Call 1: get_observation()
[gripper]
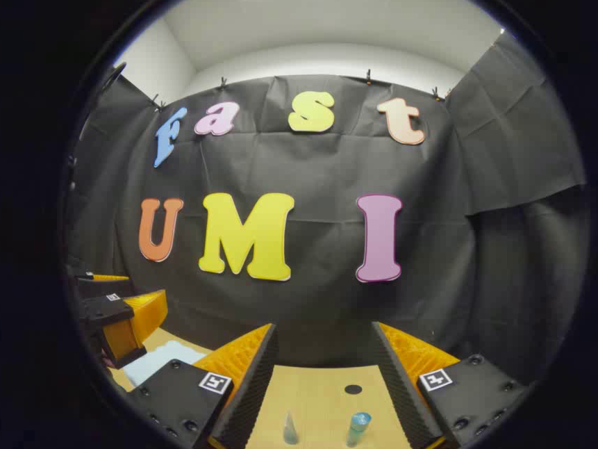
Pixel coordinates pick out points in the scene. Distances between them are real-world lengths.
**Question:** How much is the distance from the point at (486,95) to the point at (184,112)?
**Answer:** 1.66 m

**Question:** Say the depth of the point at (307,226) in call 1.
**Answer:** 0.71 m

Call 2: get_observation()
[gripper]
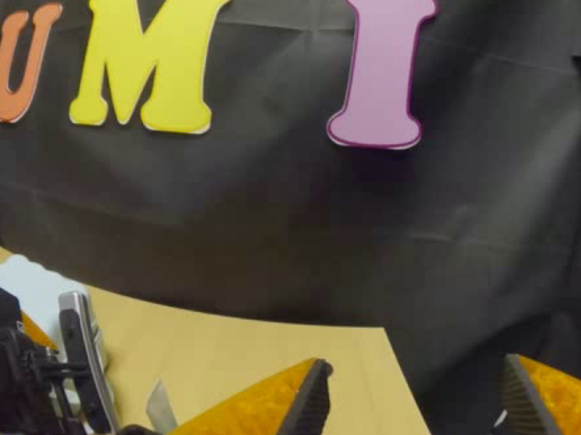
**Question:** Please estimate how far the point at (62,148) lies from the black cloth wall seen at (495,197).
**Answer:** 0.83 m

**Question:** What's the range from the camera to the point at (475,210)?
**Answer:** 0.69 m

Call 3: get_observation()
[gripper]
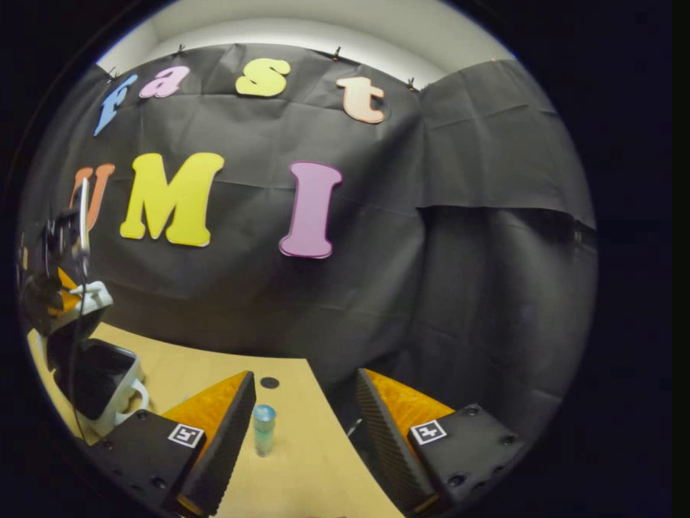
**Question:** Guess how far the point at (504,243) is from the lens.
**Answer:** 0.64 m

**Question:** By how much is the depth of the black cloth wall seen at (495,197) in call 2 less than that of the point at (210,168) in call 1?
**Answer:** 0.18 m

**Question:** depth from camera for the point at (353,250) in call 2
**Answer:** 0.71 m

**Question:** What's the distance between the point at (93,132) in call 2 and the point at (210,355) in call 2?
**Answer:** 0.48 m

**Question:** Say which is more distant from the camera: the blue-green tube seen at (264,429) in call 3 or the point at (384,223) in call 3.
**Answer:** the point at (384,223) in call 3

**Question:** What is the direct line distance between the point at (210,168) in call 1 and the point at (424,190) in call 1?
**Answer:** 0.87 m

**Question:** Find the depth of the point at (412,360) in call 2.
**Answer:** 0.76 m

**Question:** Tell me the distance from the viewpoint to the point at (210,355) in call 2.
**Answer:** 0.63 m

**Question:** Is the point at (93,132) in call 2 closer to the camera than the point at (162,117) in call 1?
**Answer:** yes

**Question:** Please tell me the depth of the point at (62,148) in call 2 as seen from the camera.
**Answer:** 0.72 m

